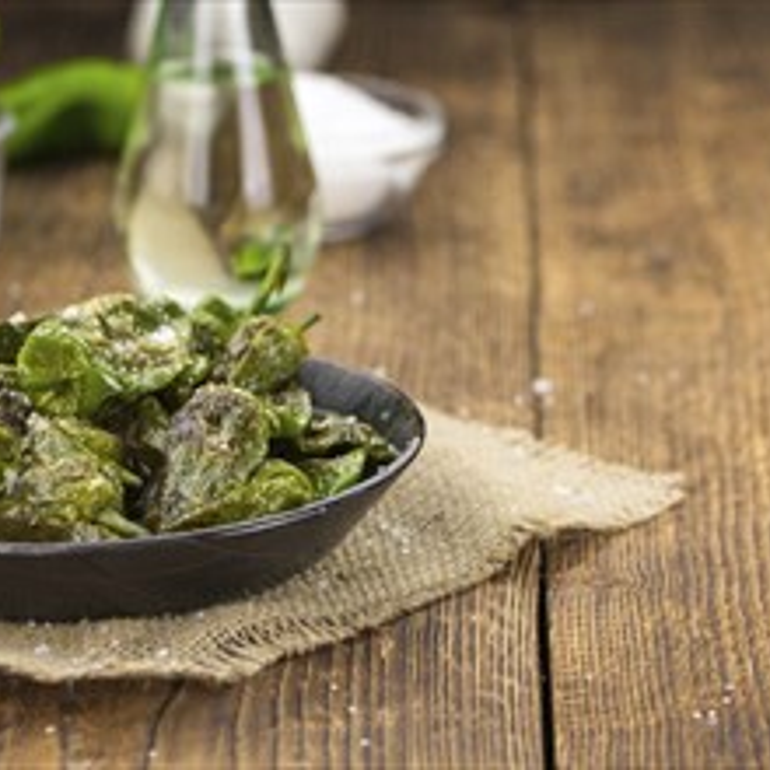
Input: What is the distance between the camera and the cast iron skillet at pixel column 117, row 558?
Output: 122.5 cm
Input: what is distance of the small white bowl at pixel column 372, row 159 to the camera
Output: 168.4 cm
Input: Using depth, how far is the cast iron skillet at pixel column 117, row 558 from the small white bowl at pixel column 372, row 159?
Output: 47.7 cm
